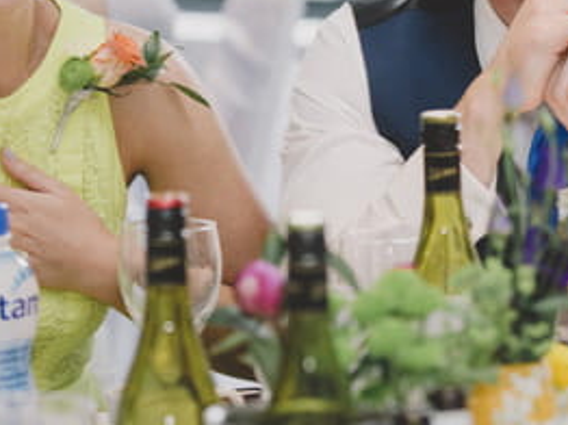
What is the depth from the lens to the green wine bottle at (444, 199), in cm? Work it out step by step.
Edges: (452, 110), (443, 289)
Real size across the view ≈ 15.7 cm
Size in pixels = √((452 − 443)² + (289 − 110)²) = 179 px
Focal length ≈ 3530 px
Distance from the camera = focal length × real size ÷ size in pixels = 3530 × 15.7 ÷ 179 = 309.6 cm
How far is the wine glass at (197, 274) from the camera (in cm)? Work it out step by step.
Edges: (197, 218), (197, 331)
Real size across the view ≈ 9.5 cm
Size in pixels = 331 − 218 = 113 px
Distance from the camera = focal length × real size ÷ size in pixels = 3530 × 9.5 ÷ 113 = 296.8 cm
